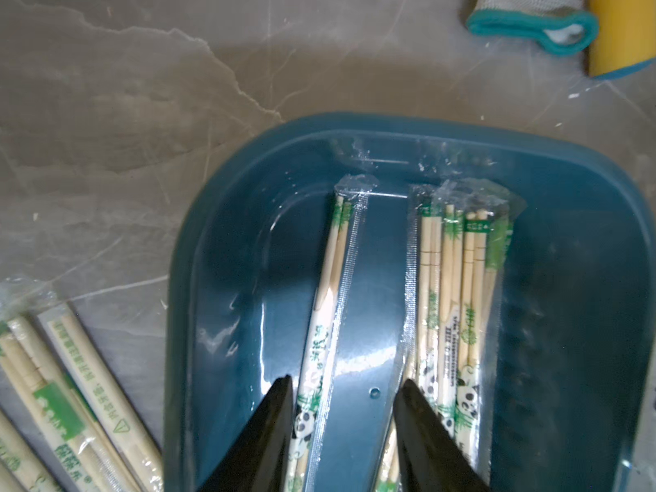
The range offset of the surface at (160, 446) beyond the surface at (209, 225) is 8 centimetres.
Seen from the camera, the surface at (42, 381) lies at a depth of 13 centimetres.
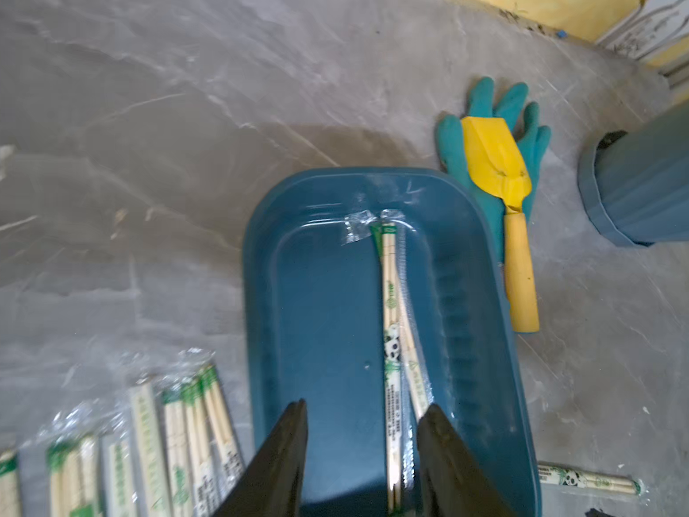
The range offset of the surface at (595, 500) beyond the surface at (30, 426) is 10 centimetres.
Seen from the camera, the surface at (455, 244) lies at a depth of 23 centimetres.
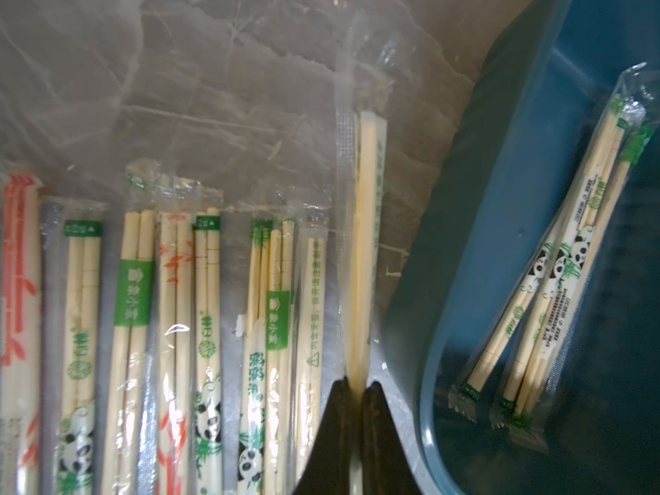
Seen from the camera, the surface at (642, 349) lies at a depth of 15 centimetres.
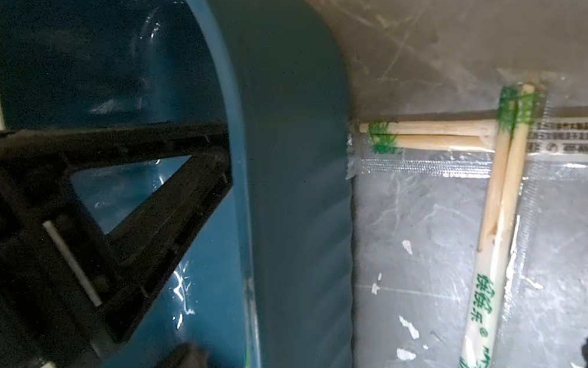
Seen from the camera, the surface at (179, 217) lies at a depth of 16 centimetres.
